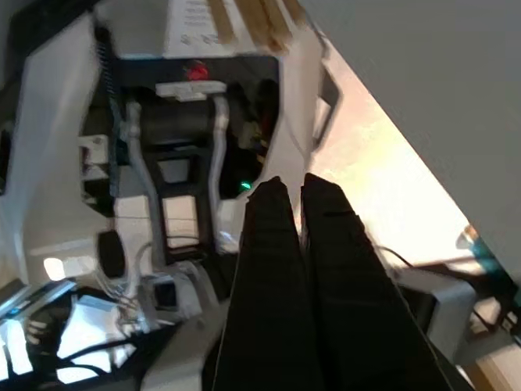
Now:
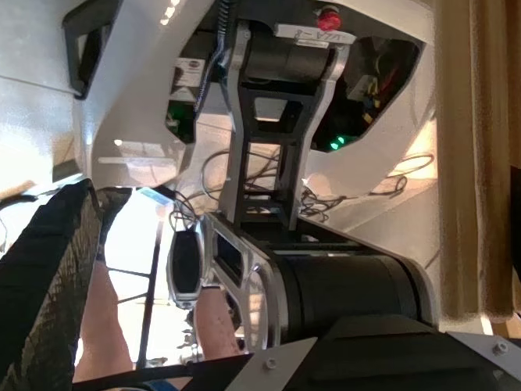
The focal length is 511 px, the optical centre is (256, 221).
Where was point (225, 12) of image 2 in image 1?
[110, 84]
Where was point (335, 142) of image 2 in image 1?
[241, 189]
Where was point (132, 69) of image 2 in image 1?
[43, 153]
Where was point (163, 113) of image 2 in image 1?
[80, 193]
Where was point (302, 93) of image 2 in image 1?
[197, 146]
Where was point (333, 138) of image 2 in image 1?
[239, 185]
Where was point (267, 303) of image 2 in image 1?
[198, 294]
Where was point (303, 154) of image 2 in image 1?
[213, 200]
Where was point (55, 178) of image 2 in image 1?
out of view
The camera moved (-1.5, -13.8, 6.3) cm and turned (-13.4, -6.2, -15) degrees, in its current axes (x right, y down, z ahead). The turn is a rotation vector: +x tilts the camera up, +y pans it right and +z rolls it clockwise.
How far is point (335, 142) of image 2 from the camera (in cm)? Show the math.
Same point in image 1: (241, 189)
Lens distortion: small
With the camera's turn undone = (241, 189) rotated by (13.4, 6.2, 15) degrees = (322, 70)
Shift in y = 70 - 142 = -72 px
Pixels from centre = 70 - 221 = -151 px
Depth = (focal length * move down - pixels from centre * move ahead) / shift = (511 * (-13.8) - (-151) * 6.3) / (-72) = (-7051.8 - (-951.3)) / (-72) = -6100.5 / (-72) = 84.7 cm
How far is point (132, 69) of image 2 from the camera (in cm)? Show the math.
Same point in image 1: (43, 153)
Lens distortion: small
With the camera's turn undone = (43, 153) rotated by (13.4, 6.2, 15) degrees = (133, -18)
Shift in y = -18 - 69 = -87 px
Pixels from centre = -18 - 221 = -239 px
Depth = (focal length * move down - pixels from centre * move ahead) / shift = (511 * (-13.8) - (-239) * 6.3) / (-87) = (-7051.8 - (-1505.7)) / (-87) = -5546.1 / (-87) = 63.7 cm
